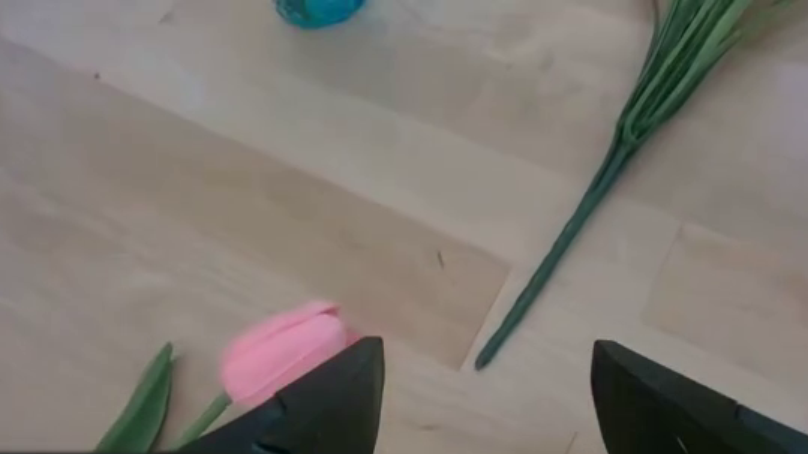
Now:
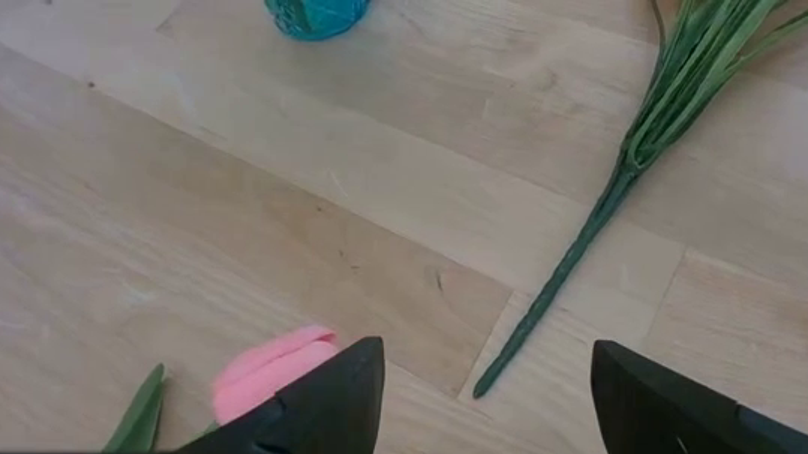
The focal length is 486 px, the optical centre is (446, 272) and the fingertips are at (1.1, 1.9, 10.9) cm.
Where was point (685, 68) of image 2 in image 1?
[678, 46]
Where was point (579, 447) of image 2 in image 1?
[579, 415]
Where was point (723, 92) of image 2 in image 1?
[718, 68]
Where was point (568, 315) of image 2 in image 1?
[567, 288]
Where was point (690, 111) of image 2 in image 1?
[683, 88]
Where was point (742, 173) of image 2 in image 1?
[738, 146]
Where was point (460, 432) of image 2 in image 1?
[462, 403]
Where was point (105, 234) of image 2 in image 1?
[113, 220]
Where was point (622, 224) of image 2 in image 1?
[619, 198]
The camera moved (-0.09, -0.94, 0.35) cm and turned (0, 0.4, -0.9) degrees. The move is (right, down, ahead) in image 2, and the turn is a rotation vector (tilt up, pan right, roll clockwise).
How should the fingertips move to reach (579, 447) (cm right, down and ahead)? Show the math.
Match in image 1: (579, 415)
Lens distortion: small
Without the rotation = (579, 415) rotated by (0, -0.4, 0.9) degrees = (573, 417)
Disparity in y = 417 - 447 = -30 px
Pixels from centre = 417 - 272 = 145 px
Depth = (focal length * move down - pixels from centre * move ahead) / disparity = (486 * (-0.94) - 145 * 0.35) / (-30) = (-456.84 - 50.75) / (-30) = -507.59 / (-30) = 16.9 cm
Right of the camera = (x - centre x) * depth / focal length = (579 - 446) * 16.9 / 486 = 4.6 cm
Down from the camera = (y - centre y) * depth / focal length = (447 - 272) * 16.9 / 486 = 6.1 cm
Offset = (right, down, depth) - fingertips = (4.6, 6.1, 16.9) - (1.1, 1.9, 10.9) = (3.5, 4.2, 6.0) cm
Between the fingers? no
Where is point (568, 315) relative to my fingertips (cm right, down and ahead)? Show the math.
Match in image 1: (567, 288)
Lens distortion: small
Without the rotation = (567, 288) rotated by (0, -0.4, 0.9) degrees = (563, 290)
Disparity in y = 290 - 315 = -25 px
Pixels from centre = 290 - 272 = 18 px
Depth = (focal length * move down - pixels from centre * move ahead) / disparity = (486 * (-0.94) - 18 * 0.35) / (-25) = (-456.84 - 6.3) / (-25) = -463.14 / (-25) = 18.5 cm
Right of the camera = (x - centre x) * depth / focal length = (568 - 446) * 18.5 / 486 = 4.6 cm
Down from the camera = (y - centre y) * depth / focal length = (315 - 272) * 18.5 / 486 = 1.6 cm
Offset = (right, down, depth) - fingertips = (4.6, 1.6, 18.5) - (1.1, 1.9, 10.9) = (3.5, -0.3, 7.6) cm
Between the fingers? no
